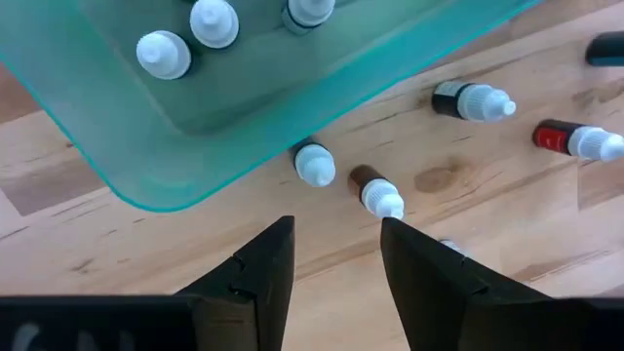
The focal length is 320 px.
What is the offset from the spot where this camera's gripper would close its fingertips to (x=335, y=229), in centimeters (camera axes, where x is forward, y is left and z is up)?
(8.6, -0.3, -1.3)

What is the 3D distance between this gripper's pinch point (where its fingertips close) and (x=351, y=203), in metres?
0.083

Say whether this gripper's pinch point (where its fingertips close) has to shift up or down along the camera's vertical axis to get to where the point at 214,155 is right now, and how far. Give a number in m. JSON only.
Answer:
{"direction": "up", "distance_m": 0.030}

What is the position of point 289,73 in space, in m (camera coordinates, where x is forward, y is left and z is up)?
(0.160, 0.013, 0.053)

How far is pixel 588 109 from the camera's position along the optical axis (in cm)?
20.1

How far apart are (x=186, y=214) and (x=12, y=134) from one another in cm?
8.6

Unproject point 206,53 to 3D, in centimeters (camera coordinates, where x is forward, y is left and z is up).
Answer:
(15.0, 5.2, 6.0)

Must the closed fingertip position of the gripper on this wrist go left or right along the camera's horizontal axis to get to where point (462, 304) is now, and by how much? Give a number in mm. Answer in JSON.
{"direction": "right", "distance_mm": 18}

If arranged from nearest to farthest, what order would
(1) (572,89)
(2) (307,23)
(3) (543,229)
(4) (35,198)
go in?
(2) (307,23) < (4) (35,198) < (1) (572,89) < (3) (543,229)

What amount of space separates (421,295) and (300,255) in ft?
0.415

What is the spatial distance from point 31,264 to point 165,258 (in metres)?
0.067

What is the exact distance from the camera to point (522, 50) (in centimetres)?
18.0

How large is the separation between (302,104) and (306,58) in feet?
0.075

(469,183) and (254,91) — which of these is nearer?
(254,91)

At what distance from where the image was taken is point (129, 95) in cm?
14.4

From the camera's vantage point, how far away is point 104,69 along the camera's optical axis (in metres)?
0.138

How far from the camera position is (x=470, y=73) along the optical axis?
17.8 cm

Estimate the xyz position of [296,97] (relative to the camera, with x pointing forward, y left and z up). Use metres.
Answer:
(0.165, 0.009, 0.042)

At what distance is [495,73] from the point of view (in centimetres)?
18.1

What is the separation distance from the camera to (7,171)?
0.151 m

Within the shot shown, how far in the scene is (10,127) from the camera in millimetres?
145

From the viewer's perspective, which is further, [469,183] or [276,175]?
[469,183]

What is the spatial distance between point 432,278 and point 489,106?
10.3cm

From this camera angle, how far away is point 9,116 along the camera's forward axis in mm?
143

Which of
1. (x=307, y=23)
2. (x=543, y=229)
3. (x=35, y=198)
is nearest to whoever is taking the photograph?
(x=307, y=23)

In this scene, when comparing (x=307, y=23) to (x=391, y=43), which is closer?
(x=307, y=23)
